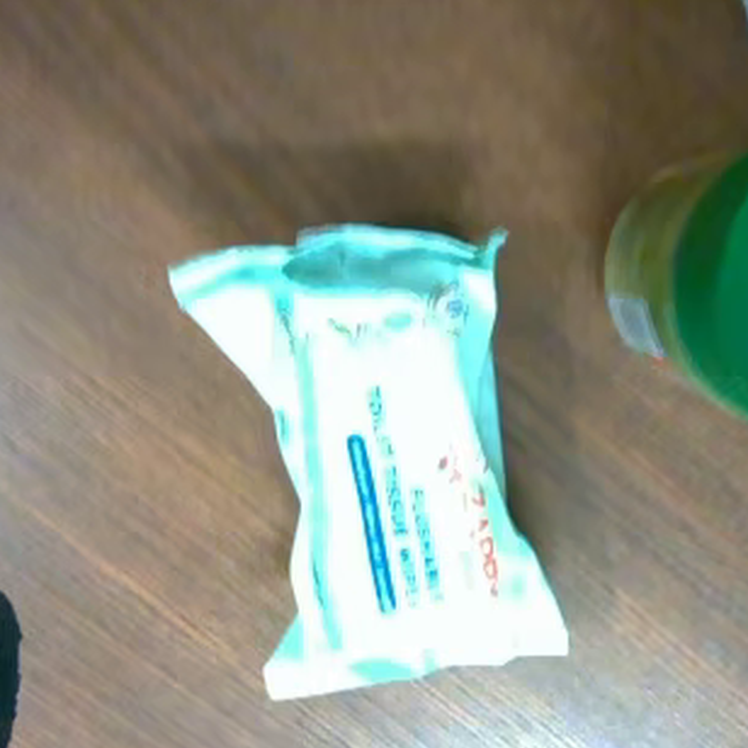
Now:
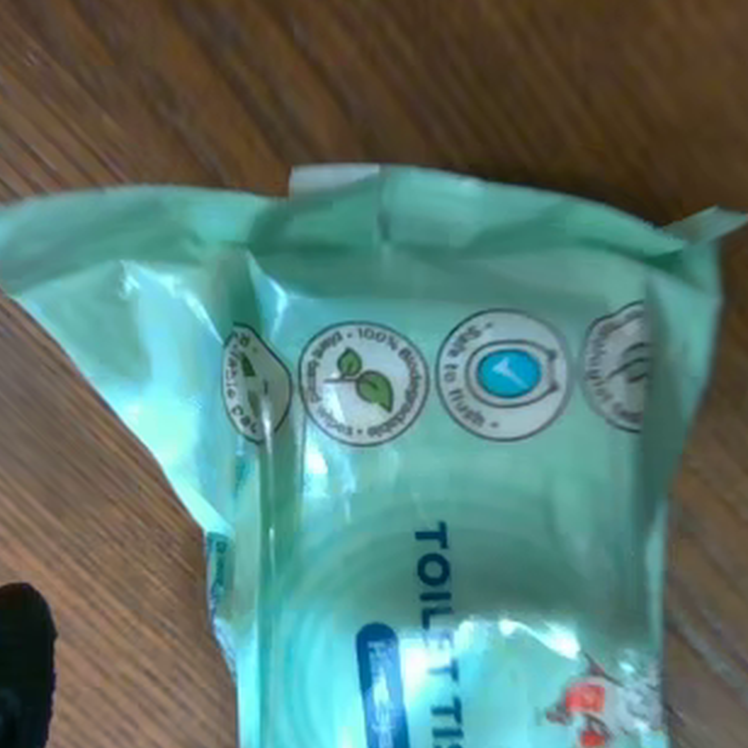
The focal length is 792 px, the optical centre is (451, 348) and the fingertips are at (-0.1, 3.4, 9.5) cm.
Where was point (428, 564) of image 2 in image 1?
[373, 407]
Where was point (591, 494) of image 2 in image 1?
[441, 368]
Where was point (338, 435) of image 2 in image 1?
[329, 357]
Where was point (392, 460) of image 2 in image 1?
[353, 364]
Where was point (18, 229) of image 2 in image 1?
[185, 274]
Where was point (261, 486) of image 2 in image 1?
[297, 382]
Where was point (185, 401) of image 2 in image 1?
[261, 348]
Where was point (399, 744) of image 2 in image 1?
[370, 488]
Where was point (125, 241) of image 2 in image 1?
[228, 274]
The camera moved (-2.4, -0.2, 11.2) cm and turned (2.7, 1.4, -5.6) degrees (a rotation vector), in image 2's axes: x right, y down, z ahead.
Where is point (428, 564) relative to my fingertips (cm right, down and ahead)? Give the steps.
In image 1: (373, 407)
Lens distortion: small
With the camera's turn undone = (373, 407) rotated by (-2.7, -1.4, 5.6) degrees = (346, 436)
Disparity in y = 436 - 564 = -128 px
Pixels from centre = 436 - 348 = 88 px
Depth = (focal length * move down - pixels from centre * move ahead) / disparity = (792 * (-0.2) - 88 * 11.2) / (-128) = (-158.4 - 985.6) / (-128) = -1144 / (-128) = 8.9 cm
Right of the camera = (x - centre x) * depth / focal length = (428 - 451) * 8.9 / 792 = -0.3 cm
Down from the camera = (y - centre y) * depth / focal length = (564 - 348) * 8.9 / 792 = 2.4 cm
Offset = (right, down, depth) - fingertips = (-0.3, 2.4, 8.9) - (-0.1, 3.4, 9.5) = (-0.2, -1.0, -0.6) cm
If I closed now, would that point be between the fingertips? maybe
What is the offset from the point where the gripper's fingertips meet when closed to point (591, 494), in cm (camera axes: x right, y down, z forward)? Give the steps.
In image 1: (441, 368)
Lens distortion: small
With the camera's turn undone = (441, 368) rotated by (-2.7, -1.4, 5.6) degrees = (418, 403)
Disparity in x = 418 - 591 = -173 px
Pixels from centre = 418 - 451 = -33 px
Depth = (focal length * move right - pixels from centre * move ahead) / disparity = (792 * (-2.4) - (-33) * 11.2) / (-173) = (-1900.8 - (-369.6)) / (-173) = -1531.2 / (-173) = 8.9 cm
Right of the camera = (x - centre x) * depth / focal length = (591 - 451) * 8.9 / 792 = 1.6 cm
Down from the camera = (y - centre y) * depth / focal length = (494 - 348) * 8.9 / 792 = 1.6 cm
Offset = (right, down, depth) - fingertips = (1.6, 1.6, 8.9) - (-0.1, 3.4, 9.5) = (1.7, -1.8, -0.6) cm
If I closed now, would that point be between the fingertips? no
